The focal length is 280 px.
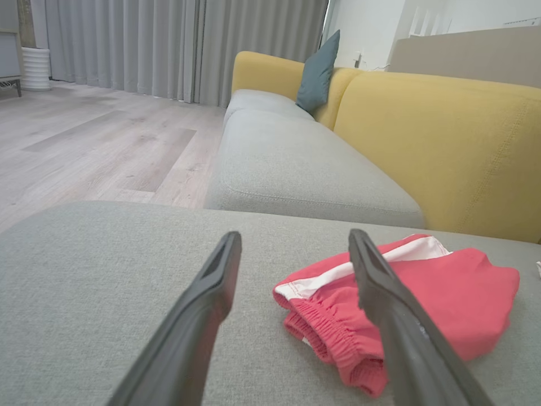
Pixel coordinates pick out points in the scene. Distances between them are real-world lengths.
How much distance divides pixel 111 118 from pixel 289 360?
2.471 meters

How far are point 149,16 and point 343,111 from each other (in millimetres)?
2765

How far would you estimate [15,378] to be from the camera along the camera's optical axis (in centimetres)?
18.5

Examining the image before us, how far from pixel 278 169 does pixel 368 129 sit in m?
0.664

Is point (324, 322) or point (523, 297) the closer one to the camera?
point (324, 322)

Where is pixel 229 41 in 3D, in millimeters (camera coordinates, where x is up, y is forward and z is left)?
(1859, 3273, 465)

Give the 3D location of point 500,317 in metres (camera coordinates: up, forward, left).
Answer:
(-0.106, 0.230, -0.213)

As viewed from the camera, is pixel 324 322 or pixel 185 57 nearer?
pixel 324 322

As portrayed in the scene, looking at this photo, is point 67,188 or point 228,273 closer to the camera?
point 228,273

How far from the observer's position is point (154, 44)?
319.2 centimetres

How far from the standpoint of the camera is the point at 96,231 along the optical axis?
0.351 metres

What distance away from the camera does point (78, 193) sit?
1132 millimetres

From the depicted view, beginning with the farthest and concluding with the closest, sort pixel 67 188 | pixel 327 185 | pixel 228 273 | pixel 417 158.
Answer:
1. pixel 67 188
2. pixel 417 158
3. pixel 327 185
4. pixel 228 273

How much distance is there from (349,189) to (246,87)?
2334 millimetres

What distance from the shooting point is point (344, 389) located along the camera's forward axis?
20.0cm

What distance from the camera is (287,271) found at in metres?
0.314

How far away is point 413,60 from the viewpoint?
1446 mm

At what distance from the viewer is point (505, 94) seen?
23.39 inches

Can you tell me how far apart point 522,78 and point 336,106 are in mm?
925

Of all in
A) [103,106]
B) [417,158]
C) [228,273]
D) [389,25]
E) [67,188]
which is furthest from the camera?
[103,106]

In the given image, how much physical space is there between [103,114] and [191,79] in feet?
4.542

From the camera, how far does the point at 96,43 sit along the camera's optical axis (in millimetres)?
3145

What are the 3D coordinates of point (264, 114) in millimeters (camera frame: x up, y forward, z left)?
(427, 1365, 26)
